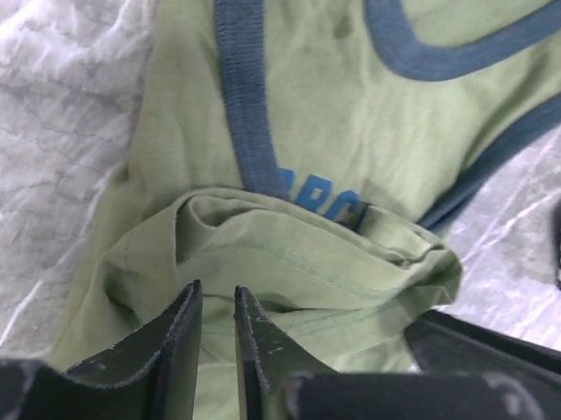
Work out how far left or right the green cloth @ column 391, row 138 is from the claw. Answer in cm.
right: 8.8

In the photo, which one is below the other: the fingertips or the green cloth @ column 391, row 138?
the fingertips

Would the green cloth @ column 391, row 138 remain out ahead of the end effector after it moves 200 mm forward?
no

